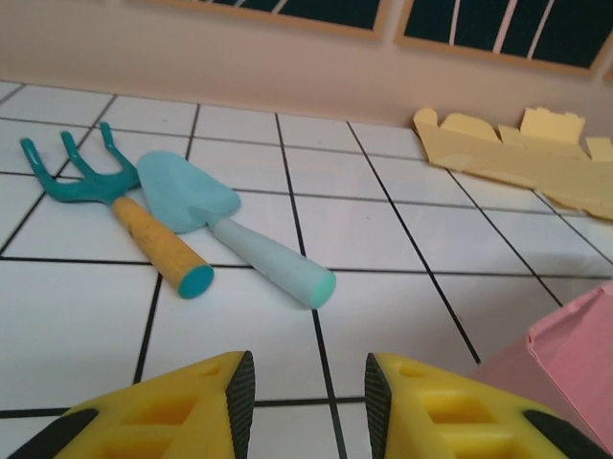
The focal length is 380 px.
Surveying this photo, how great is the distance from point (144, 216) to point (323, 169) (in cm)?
20.0

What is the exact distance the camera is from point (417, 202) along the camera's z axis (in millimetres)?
382

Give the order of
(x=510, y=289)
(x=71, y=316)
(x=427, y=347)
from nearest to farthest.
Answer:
(x=71, y=316) < (x=427, y=347) < (x=510, y=289)

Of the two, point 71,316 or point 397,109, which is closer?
point 71,316

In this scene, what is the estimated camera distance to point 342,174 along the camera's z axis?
401mm

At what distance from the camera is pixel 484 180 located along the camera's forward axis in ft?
1.48

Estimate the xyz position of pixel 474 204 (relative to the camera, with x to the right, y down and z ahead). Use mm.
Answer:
(180, -29, 399)

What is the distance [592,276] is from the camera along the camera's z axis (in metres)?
0.33

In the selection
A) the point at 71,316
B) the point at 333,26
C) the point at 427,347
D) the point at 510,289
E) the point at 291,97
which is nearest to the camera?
the point at 71,316

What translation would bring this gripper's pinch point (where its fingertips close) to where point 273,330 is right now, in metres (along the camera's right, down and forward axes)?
(-0.020, 0.025, 0.135)

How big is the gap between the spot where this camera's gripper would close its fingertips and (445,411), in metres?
0.03

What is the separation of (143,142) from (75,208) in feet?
0.41

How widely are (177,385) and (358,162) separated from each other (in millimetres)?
385

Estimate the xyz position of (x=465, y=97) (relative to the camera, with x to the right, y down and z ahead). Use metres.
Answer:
(0.244, -0.204, 0.570)

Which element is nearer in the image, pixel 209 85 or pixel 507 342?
pixel 507 342

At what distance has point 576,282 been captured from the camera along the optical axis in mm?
320

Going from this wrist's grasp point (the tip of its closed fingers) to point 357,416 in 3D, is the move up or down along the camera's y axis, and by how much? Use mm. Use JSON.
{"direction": "down", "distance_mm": 61}

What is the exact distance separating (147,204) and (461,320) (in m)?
0.24

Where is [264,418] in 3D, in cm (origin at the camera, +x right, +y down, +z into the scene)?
(-2.0, 9.2, 18.5)

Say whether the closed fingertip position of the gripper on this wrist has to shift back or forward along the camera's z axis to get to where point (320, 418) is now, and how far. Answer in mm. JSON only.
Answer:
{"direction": "forward", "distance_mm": 97}

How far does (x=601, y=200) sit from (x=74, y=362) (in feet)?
1.84

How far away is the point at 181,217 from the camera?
28.6cm

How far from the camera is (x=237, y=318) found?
23.0cm

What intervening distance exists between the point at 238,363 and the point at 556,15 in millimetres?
652

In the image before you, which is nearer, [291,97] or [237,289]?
[237,289]

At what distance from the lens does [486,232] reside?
358 mm

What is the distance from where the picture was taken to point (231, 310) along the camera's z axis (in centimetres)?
23.5
